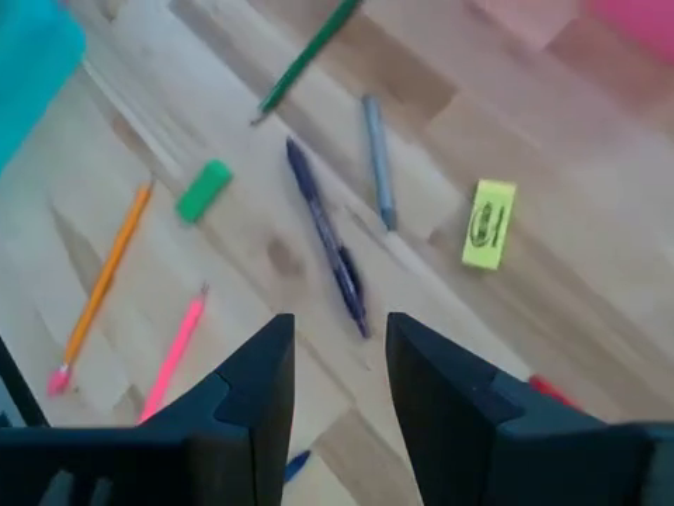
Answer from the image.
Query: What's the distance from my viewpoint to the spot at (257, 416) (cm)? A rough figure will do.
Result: It's 6 centimetres away.
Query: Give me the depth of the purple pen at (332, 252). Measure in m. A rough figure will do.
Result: The purple pen at (332, 252) sits about 0.29 metres away.
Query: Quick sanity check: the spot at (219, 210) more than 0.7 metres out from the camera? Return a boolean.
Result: False
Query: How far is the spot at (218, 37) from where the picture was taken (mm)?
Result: About 346 millimetres from the camera.
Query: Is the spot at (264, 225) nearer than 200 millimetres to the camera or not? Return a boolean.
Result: False
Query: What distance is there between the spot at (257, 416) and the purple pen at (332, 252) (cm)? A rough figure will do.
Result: Straight line: 23 centimetres.
